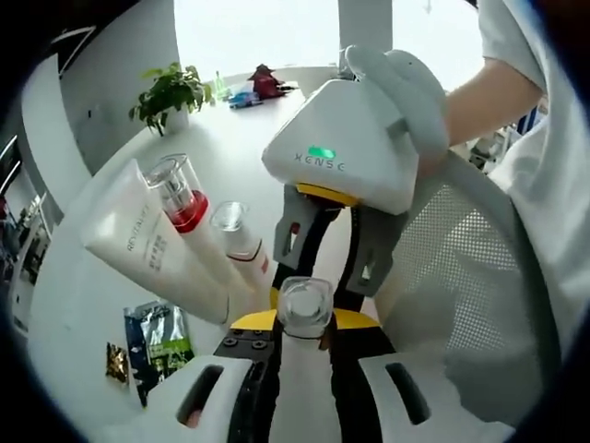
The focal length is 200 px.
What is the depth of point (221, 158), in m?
0.453
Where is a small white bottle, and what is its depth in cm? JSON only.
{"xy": [242, 245], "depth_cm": 14.7}
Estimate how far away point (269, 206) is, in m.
0.321
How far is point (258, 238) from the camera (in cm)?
16.8
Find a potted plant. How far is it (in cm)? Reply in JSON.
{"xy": [177, 92], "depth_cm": 55.0}
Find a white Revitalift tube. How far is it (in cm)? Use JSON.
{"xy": [135, 253], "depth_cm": 7.4}
